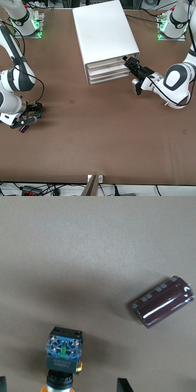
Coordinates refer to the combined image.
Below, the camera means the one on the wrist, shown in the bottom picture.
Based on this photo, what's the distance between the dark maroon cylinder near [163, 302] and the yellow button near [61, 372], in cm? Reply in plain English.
~12.3 centimeters
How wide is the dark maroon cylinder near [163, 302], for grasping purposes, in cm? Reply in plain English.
Best guess: 3.0 centimeters.
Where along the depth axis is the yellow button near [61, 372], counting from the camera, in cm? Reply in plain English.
19.8 centimeters.
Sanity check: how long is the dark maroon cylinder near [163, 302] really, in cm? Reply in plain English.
About 5.3 centimeters, I think.
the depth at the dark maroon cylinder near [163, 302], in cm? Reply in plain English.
Close to 17.6 centimeters.
